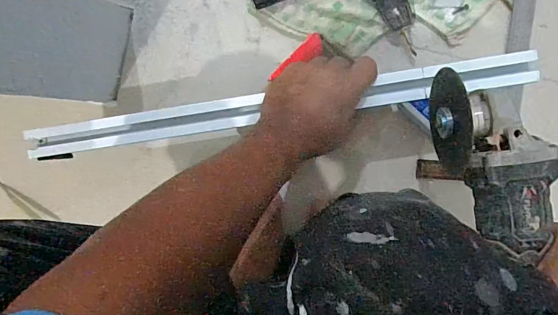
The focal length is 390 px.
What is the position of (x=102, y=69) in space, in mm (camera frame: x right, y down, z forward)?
(-249, -124, 548)

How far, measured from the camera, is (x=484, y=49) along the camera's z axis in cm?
54.0

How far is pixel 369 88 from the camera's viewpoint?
427 millimetres

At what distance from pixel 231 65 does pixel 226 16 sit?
0.071 metres

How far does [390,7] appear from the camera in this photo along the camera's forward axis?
1.659ft

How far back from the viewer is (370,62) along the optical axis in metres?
0.421

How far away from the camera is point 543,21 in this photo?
53.3 cm

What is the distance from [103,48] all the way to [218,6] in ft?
0.562

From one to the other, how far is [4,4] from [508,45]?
2.039 feet

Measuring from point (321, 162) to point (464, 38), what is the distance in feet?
0.860

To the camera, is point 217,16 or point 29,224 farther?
point 217,16

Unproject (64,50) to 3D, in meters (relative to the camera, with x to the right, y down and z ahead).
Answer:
(-0.272, -0.136, 0.494)

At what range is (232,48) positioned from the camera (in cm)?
56.5

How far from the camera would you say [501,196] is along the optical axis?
0.344 meters

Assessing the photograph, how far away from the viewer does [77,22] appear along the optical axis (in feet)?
1.656

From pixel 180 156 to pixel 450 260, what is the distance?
42.5 cm

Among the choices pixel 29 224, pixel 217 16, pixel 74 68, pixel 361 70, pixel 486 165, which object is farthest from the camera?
pixel 217 16

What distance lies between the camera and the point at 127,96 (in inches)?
22.70

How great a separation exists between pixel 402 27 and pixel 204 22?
278mm

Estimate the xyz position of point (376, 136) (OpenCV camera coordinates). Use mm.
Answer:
(141, -30, 563)

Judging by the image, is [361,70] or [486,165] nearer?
[486,165]

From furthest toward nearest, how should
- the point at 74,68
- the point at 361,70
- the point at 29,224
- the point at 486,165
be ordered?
1. the point at 74,68
2. the point at 361,70
3. the point at 486,165
4. the point at 29,224

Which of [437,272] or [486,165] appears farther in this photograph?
[486,165]
